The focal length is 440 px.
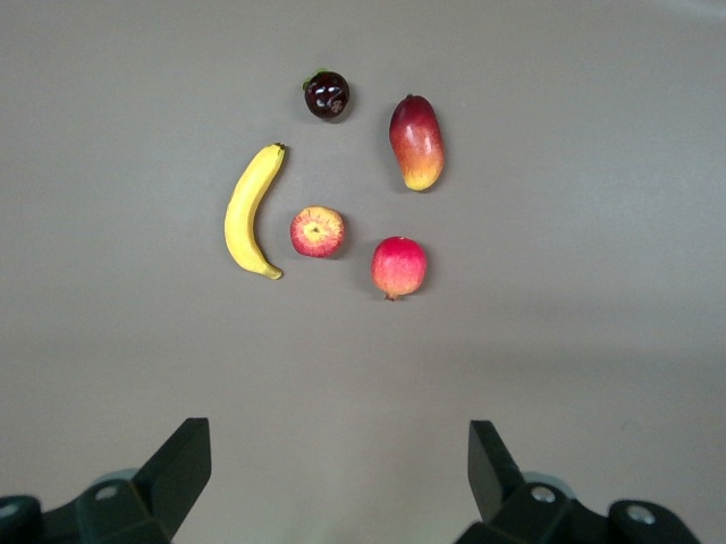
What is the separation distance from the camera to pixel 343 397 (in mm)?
667

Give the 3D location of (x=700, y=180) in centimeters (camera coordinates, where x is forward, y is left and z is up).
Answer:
(59.2, -45.4, 13.1)

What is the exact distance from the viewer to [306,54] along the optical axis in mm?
621

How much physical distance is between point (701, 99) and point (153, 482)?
2.451 ft

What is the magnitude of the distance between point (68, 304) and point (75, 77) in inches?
13.64

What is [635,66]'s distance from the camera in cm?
58.6

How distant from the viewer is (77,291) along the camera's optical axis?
0.687 metres

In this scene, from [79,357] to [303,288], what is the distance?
0.384m

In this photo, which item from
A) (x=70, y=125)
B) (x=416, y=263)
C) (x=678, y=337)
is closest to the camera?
(x=416, y=263)

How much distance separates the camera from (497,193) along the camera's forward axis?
61.8cm

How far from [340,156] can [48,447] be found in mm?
672

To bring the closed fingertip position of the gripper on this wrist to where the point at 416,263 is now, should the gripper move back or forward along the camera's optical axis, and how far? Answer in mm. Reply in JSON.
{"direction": "forward", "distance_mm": 410}

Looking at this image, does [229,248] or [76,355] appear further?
[76,355]

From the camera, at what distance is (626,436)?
0.635 metres

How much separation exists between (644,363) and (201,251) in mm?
669

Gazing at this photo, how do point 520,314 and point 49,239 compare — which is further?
point 49,239

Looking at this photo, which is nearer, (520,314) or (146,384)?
(520,314)

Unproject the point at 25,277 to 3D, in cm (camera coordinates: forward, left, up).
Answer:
(69.2, 54.2, 0.0)

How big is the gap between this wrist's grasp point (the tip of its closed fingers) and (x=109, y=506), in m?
0.081

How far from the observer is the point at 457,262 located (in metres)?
0.632

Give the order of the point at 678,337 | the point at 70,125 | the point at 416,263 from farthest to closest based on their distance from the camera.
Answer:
the point at 70,125
the point at 678,337
the point at 416,263

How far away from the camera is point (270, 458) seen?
0.687m

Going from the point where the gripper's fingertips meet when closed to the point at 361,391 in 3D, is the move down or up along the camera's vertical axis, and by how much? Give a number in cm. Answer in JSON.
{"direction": "down", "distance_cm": 11.1}

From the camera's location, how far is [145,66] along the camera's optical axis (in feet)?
2.108

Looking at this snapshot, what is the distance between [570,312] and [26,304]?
837 millimetres

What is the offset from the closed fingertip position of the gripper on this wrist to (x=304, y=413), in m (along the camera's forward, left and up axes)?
(0.510, 0.085, -0.147)

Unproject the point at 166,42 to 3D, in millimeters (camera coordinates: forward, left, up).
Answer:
(636, 293, 343)
